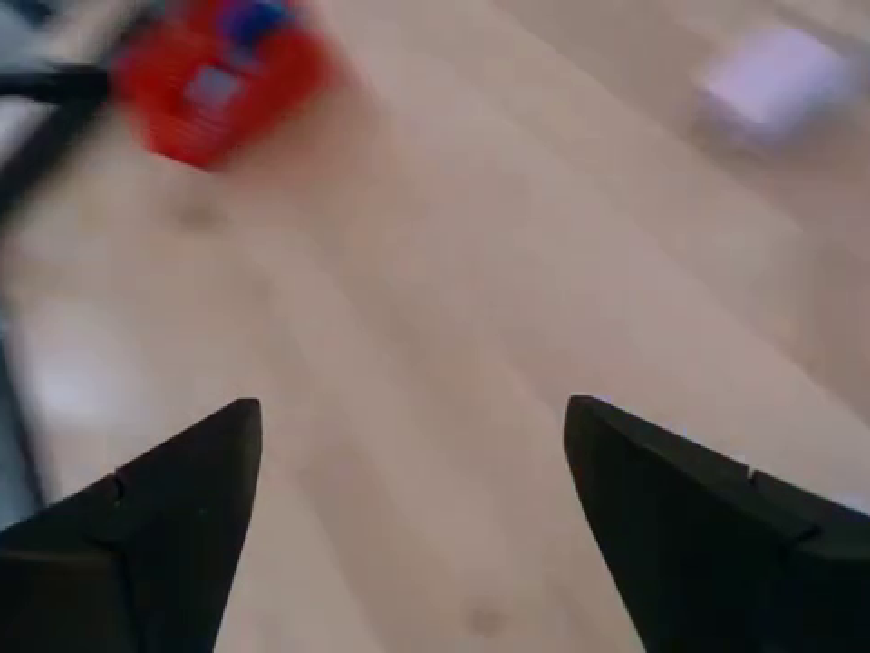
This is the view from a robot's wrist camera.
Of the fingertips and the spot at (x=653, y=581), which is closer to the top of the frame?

the fingertips

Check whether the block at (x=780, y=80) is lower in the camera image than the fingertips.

no

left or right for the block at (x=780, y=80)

right

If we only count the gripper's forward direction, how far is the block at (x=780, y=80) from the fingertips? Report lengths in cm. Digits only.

18.7

